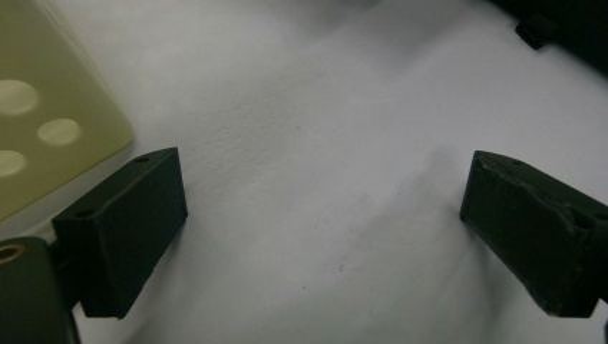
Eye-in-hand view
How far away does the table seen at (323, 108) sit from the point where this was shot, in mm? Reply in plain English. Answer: The table seen at (323, 108) is at a depth of 115mm.
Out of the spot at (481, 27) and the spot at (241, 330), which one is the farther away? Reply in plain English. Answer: Ranking the spot at (481, 27) and the spot at (241, 330) by depth, the farther comes out as the spot at (481, 27).
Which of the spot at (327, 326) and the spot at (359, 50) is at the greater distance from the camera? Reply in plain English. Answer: As for the spot at (327, 326) and the spot at (359, 50), the farther away is the spot at (359, 50).
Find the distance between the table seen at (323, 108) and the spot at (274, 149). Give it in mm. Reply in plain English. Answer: From the table seen at (323, 108) to the spot at (274, 149) it is 25mm.
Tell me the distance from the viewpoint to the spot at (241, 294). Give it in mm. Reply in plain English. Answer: The camera sees the spot at (241, 294) at a depth of 88mm.
